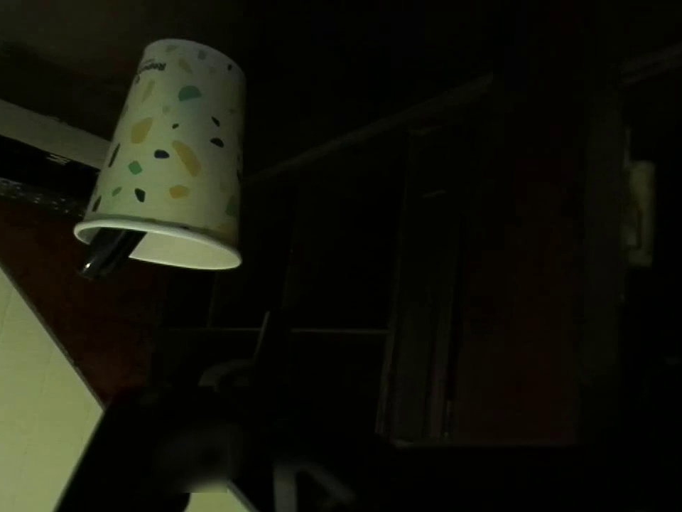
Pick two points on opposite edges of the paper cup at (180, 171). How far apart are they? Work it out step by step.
True size ≈ 12.9 cm
Edge pixels: (152, 261), (218, 52)
Size in the image = √((218 − 152)² + (261 − 52)²) = 219 px
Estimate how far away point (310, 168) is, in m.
0.408
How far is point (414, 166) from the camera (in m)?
0.330
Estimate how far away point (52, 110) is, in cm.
38.8
